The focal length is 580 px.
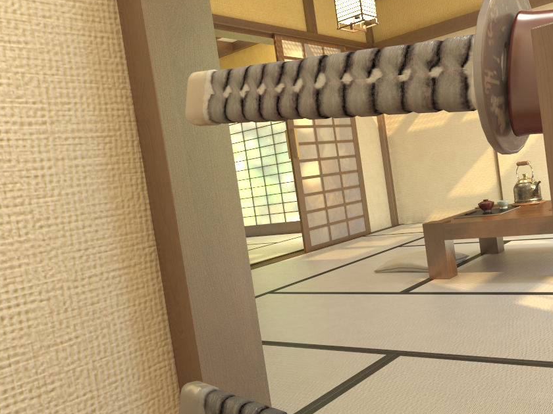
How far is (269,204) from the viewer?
9077mm

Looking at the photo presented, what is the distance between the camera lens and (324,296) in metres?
3.58

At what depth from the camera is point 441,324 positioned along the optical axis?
2.55 metres

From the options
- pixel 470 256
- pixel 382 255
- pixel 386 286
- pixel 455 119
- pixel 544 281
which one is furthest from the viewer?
pixel 455 119

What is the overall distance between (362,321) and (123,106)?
1.95 metres

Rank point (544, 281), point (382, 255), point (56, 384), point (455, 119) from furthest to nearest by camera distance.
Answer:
point (455, 119), point (382, 255), point (544, 281), point (56, 384)

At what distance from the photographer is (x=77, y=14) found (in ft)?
3.63

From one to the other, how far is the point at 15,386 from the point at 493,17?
94cm

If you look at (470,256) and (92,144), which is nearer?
(92,144)

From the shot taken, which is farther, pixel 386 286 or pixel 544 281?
pixel 386 286

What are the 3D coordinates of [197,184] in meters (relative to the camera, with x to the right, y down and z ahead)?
(-0.16, -0.04, 1.19)

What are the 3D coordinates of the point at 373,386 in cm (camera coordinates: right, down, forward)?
(32, 60, 192)

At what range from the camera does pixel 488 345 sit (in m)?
2.17

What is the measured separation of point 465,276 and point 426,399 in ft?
6.29

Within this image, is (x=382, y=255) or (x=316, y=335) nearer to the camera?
(x=316, y=335)

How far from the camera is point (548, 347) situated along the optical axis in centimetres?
205

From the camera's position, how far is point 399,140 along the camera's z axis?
7580 millimetres

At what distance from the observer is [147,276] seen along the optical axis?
1168 millimetres

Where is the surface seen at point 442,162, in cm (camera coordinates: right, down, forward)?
(205, -55, 725)

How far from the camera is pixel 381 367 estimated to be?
209 centimetres

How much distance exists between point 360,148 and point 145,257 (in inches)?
247

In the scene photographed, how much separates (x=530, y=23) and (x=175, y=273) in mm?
965

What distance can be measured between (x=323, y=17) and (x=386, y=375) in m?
5.63
